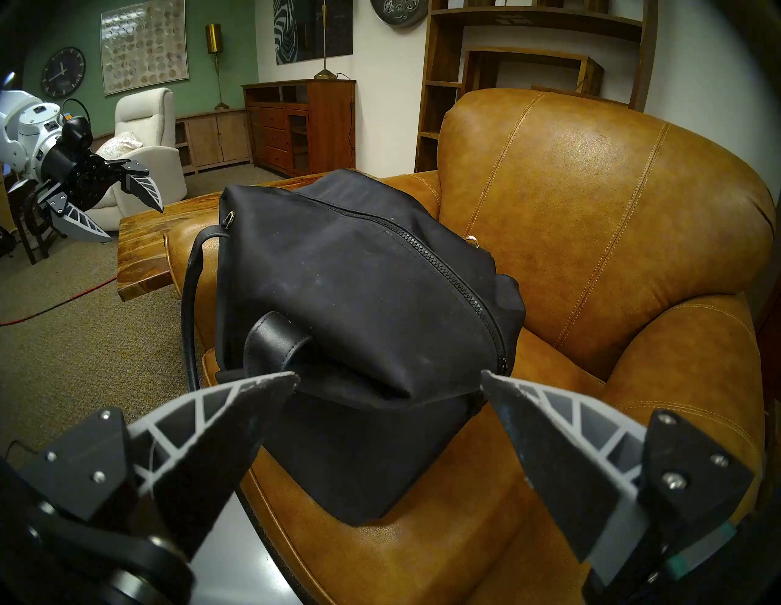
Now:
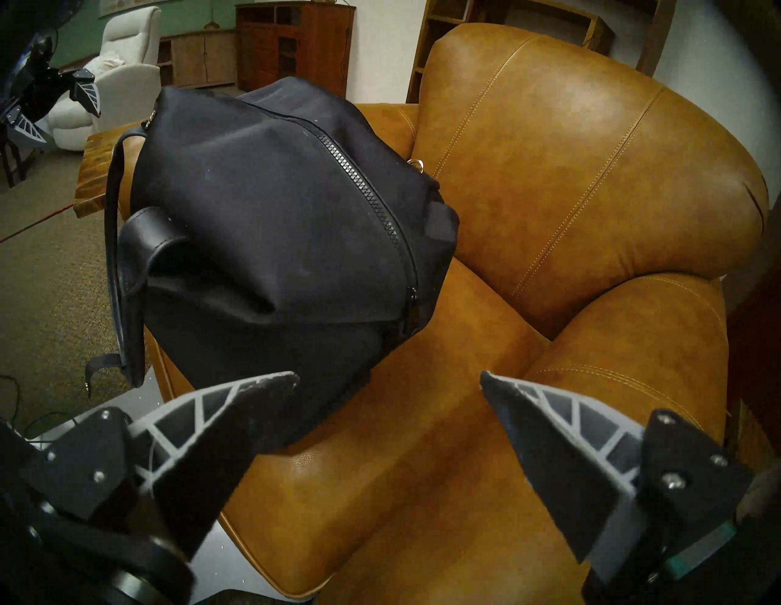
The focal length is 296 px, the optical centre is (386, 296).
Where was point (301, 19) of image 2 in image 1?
[307, 96]
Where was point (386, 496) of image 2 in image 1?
[479, 553]
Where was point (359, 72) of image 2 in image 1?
[366, 141]
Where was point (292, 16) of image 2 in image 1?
[297, 93]
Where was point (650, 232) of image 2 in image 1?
[677, 264]
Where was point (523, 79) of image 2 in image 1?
[536, 139]
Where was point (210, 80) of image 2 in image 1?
[226, 159]
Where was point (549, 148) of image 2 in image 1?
[572, 200]
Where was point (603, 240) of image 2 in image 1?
[636, 278]
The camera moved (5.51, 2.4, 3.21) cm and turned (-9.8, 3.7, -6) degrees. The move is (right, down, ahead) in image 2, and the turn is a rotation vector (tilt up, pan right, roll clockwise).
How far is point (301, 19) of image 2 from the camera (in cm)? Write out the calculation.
Match in image 1: (307, 96)
Lens distortion: too large to triangulate
Depth by eye: about 184.7 cm
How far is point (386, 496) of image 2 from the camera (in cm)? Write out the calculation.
Match in image 1: (479, 553)
Lens distortion: too large to triangulate
Depth by eye: about 29.3 cm
